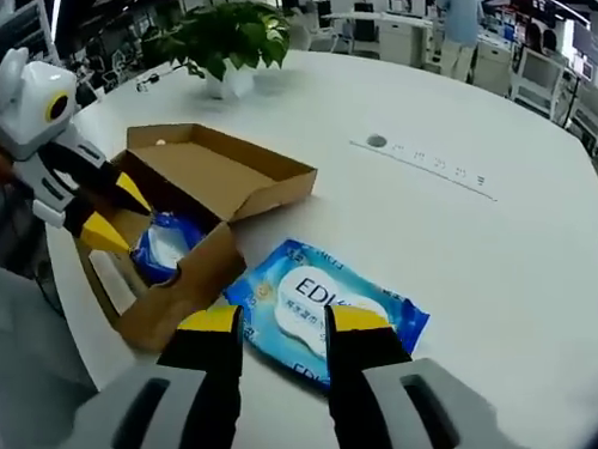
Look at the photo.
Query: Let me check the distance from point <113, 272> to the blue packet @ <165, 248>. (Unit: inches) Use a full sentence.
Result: In the real scene, point <113, 272> and the blue packet @ <165, 248> are separated by 2.9 inches, point to point.
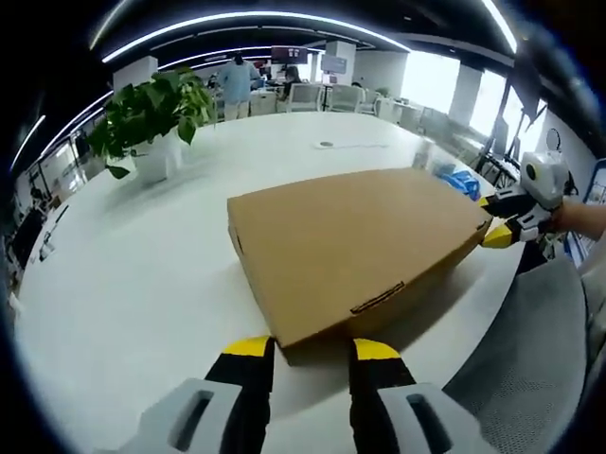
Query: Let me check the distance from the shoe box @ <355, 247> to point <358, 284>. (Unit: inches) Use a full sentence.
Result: In the real scene, the shoe box @ <355, 247> and point <358, 284> are separated by 1.2 inches, point to point.
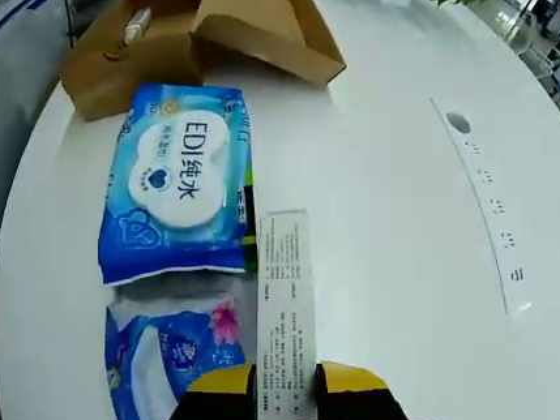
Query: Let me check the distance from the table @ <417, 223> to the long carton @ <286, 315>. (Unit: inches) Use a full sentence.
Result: In the real scene, the table @ <417, 223> and the long carton @ <286, 315> are separated by 6.8 inches, point to point.
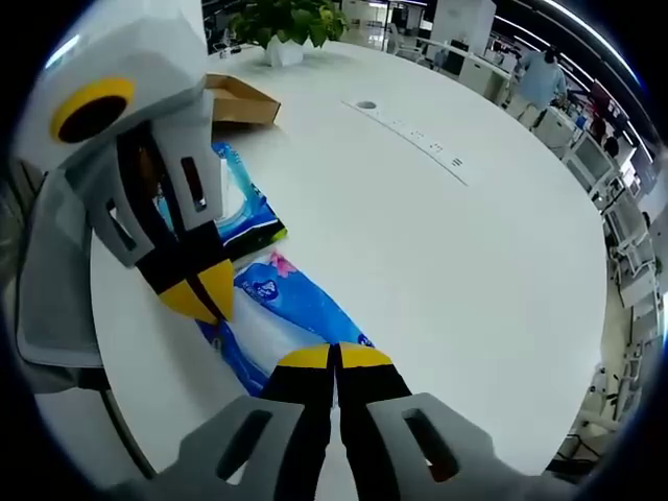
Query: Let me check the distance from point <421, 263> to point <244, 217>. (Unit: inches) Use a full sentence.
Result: In the real scene, point <421, 263> and point <244, 217> are separated by 6.9 inches, point to point.
